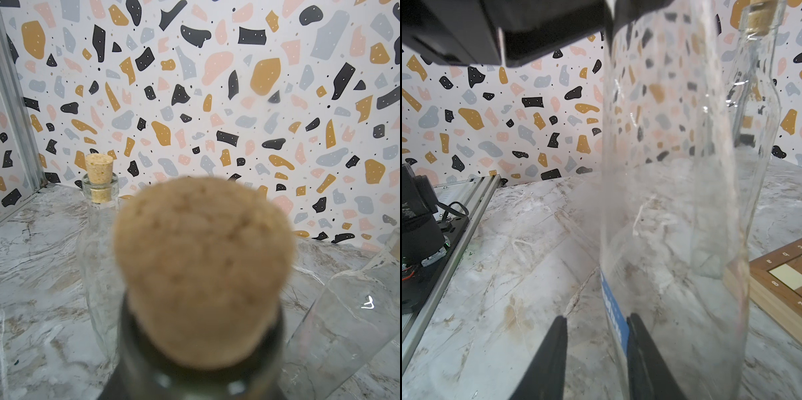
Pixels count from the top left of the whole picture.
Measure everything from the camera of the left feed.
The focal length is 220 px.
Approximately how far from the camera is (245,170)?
570 millimetres

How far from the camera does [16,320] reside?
32.5 cm

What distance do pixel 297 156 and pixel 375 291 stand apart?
0.382 m

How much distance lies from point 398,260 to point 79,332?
398 mm

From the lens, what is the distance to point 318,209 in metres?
0.590

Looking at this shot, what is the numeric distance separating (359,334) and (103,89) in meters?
0.598

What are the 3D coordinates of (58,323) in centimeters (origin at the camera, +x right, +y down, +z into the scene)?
(-21.7, 17.7, 33.1)

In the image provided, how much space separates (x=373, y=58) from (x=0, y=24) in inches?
29.63

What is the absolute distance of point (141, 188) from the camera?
626 millimetres

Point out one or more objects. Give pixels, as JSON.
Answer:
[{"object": "cork", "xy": [202, 269]}]

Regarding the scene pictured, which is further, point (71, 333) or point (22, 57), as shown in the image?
point (22, 57)

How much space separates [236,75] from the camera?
0.475 meters

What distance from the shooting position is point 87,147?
588 millimetres

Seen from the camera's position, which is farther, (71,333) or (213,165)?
(213,165)

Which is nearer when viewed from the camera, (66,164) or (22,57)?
(22,57)

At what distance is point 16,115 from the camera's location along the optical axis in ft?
1.790

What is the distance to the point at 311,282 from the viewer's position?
0.477 m

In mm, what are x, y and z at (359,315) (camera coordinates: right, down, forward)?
(148, 100, 208)
